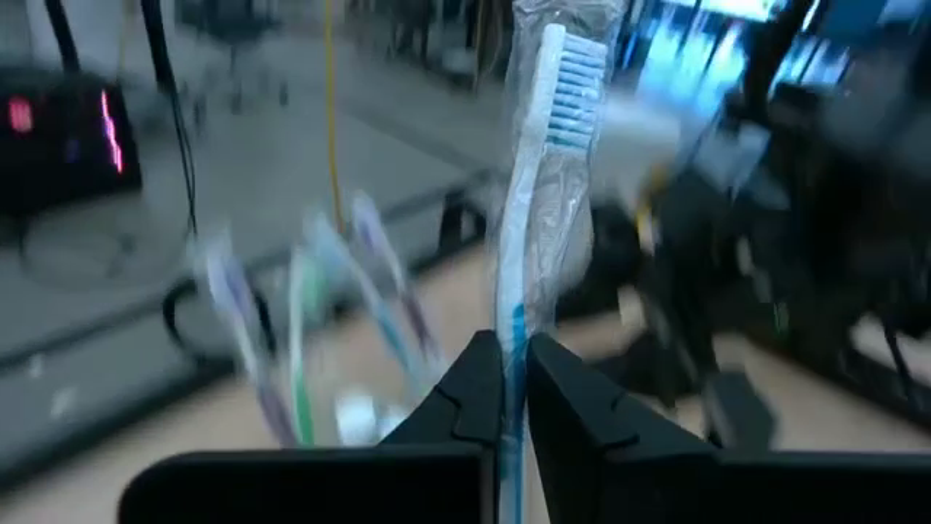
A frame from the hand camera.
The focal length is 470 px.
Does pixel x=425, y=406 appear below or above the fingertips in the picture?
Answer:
below
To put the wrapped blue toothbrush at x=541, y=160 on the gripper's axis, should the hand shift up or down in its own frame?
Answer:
up
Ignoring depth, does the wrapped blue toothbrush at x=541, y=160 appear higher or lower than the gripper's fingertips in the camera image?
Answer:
higher
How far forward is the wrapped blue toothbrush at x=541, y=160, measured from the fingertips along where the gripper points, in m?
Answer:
about 0.020 meters
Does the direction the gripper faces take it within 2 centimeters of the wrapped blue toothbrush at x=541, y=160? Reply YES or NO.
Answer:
NO
